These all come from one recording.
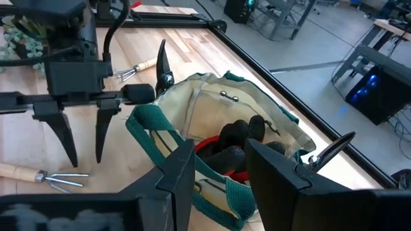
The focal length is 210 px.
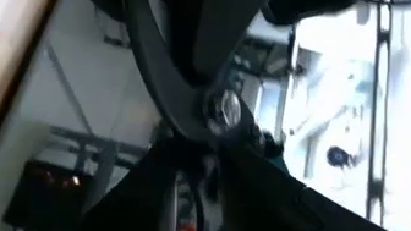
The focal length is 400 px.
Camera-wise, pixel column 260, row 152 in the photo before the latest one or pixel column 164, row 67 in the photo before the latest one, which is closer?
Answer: pixel column 260, row 152 in the photo before the latest one
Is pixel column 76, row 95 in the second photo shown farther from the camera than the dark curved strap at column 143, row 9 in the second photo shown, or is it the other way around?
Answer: pixel column 76, row 95 in the second photo shown
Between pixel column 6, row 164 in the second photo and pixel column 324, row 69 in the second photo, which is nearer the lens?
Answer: pixel column 6, row 164 in the second photo
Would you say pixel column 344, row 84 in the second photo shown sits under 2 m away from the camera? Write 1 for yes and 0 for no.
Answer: 0
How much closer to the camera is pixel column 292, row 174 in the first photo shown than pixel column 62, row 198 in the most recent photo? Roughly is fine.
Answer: 2.57 m
